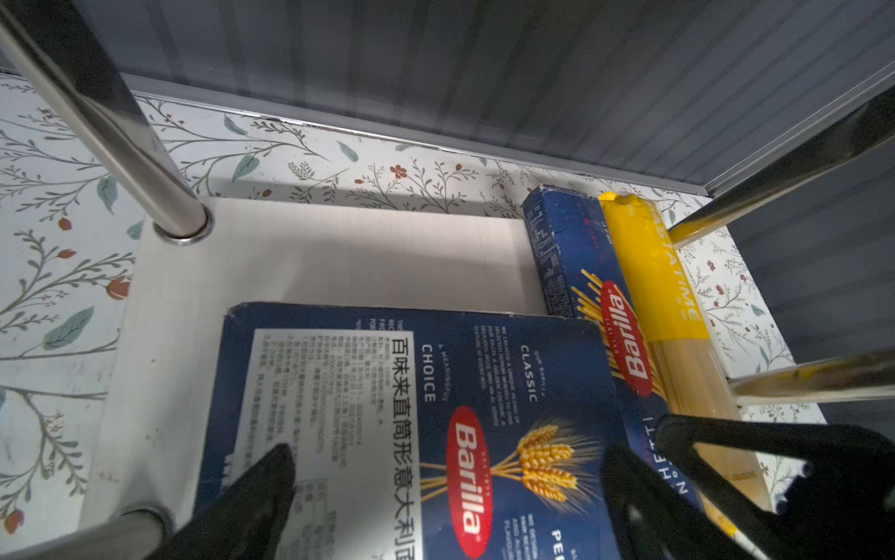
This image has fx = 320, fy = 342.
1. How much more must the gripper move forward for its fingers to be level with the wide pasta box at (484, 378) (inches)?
It's 2.2in.
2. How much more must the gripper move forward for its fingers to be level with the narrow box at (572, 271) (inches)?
It's 6.6in.
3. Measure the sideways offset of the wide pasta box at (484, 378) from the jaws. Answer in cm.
It's 1.9cm to the right.
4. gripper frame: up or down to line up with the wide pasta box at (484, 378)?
Move the gripper down.
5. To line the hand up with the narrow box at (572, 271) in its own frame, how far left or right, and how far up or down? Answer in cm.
Move the gripper 10.3cm to the right and 2.0cm down.
